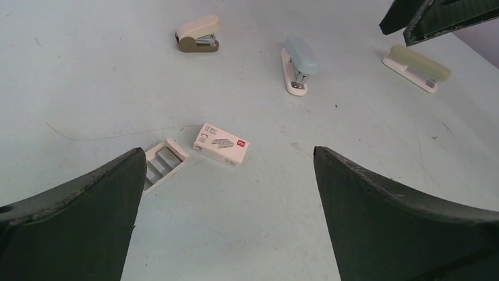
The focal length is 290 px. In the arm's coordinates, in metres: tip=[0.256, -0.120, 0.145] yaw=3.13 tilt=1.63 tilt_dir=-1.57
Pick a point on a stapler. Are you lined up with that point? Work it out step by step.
Stapler: at (196, 40)
Spot straight below the gripper: (194, 249)
Gap right in the image ≈ -0.025 m
Gap up in the image ≈ 0.286 m
Image right, in the arm's axes = (cos(yaw), sin(yaw)) = (cos(3.13), sin(3.13)) = (-1.000, 0.012)
Image up, in the arm's axes = (-sin(yaw), cos(yaw)) = (-0.012, -1.000)
Move = gap right · image right + gap up · image up = -0.025 · (-1.000, 0.012) + 0.286 · (-0.012, -1.000) = (0.022, -0.286) m
New position = tip + move = (0.256, -0.120) + (0.022, -0.286) = (0.278, -0.406) m
Length of the move = √(0.022² + (-0.286)²) = 0.287 m
Lined up (within 0.02 m)? 0.287 ≥ 0.02, so no
